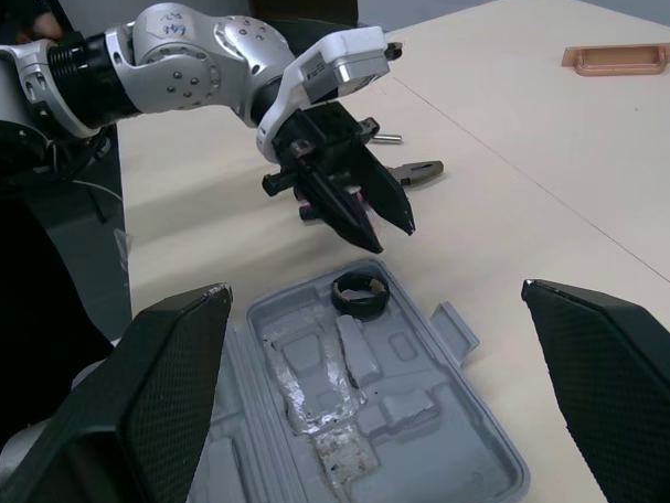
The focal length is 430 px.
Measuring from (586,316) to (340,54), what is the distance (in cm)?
20.6

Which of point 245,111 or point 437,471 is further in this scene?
point 245,111

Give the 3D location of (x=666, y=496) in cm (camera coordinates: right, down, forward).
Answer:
(4.6, 3.4, 6.0)

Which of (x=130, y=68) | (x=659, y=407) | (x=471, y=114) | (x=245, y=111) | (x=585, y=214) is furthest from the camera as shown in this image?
(x=471, y=114)

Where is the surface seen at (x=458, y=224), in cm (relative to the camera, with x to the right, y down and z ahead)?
(11.2, -2.5, 39.7)

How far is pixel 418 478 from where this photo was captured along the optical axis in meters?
0.24

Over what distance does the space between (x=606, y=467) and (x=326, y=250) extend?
0.33m

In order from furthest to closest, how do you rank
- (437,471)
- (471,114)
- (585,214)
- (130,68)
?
(471,114) > (585,214) > (130,68) > (437,471)

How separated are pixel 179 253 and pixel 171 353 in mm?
376

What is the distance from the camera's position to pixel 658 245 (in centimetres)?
34.7

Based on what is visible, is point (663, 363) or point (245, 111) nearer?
point (663, 363)

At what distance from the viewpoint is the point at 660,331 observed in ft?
0.22

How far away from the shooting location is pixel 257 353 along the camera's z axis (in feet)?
1.04

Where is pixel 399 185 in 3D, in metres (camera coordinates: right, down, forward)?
(0.045, -0.046, 0.307)

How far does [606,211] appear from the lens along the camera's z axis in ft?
1.26

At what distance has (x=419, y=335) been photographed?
0.30 metres

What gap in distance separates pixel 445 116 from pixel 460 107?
26 millimetres

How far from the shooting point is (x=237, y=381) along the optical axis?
296 millimetres

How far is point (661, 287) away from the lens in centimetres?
32.0

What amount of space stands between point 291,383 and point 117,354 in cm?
24.4

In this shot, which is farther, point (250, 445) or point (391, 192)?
point (391, 192)

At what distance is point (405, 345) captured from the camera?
304mm

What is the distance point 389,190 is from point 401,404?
142mm
